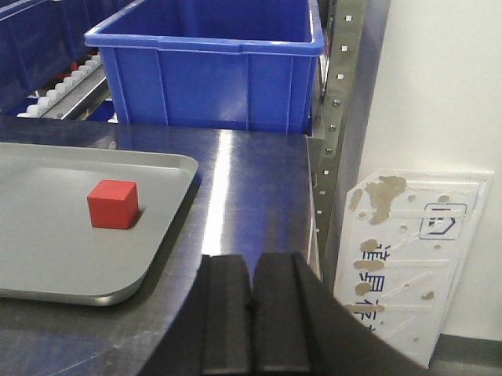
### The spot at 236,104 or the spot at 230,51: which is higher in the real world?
The spot at 230,51

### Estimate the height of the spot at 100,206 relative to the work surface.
Approx. 1.4 inches

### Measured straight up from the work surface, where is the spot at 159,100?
Approx. 1.4 inches

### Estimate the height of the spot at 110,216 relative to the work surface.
Approx. 0.9 inches

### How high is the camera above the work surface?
Approx. 9.7 inches

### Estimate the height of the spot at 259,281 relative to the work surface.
Approx. 6.8 inches

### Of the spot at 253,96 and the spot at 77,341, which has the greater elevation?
The spot at 253,96

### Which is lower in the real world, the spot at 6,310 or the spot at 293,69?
The spot at 6,310

